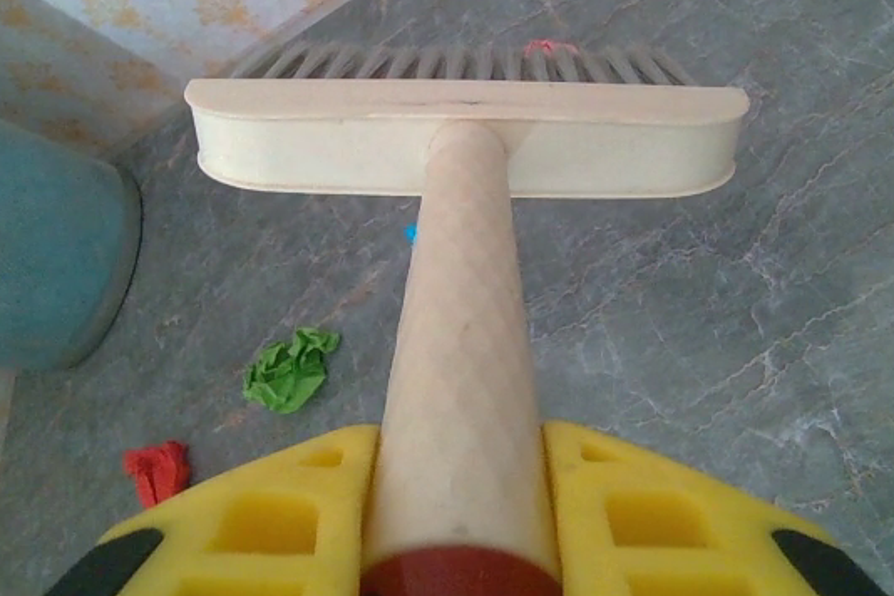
From this vantage point, how far off is the table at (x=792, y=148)?
Along the camera's viewing axis, the table is 29.5 centimetres out.
As seen in the photo, which lies farther from the camera: the cream-coloured hand brush or the red wad at (x=159, y=469)?
Of the cream-coloured hand brush and the red wad at (x=159, y=469), the camera is farther from the red wad.
Work out how far the bin at (x=7, y=250) is from the green wad at (x=290, y=370).
Measured point to point, the bin and the green wad at (x=290, y=370) are 28.3 centimetres apart.
